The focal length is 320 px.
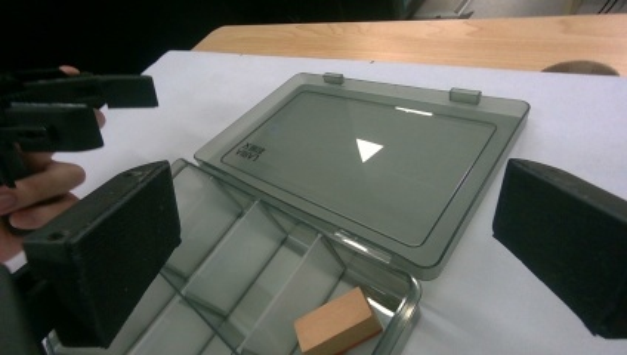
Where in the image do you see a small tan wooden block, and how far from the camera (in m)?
(337, 324), 0.140 m

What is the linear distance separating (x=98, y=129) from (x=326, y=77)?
0.621ft

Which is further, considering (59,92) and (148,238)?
(59,92)

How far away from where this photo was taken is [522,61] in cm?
26.3

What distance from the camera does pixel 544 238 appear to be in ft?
0.228

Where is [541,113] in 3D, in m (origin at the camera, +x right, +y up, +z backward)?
(0.144, 0.040, -0.201)

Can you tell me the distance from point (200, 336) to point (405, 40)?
1.078 ft

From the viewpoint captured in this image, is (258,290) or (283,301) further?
(258,290)

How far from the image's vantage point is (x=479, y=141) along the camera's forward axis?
202mm

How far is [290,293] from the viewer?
0.484 ft

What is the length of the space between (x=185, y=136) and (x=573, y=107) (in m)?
0.330

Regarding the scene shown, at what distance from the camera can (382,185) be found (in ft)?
0.691

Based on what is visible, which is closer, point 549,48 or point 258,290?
point 258,290

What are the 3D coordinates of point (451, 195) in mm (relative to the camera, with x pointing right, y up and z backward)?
(80, -11, -186)

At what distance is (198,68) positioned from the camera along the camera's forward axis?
1.451 ft

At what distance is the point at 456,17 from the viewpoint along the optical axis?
1509 millimetres

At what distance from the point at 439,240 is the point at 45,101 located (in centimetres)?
26.7

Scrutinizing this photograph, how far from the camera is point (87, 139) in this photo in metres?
0.171
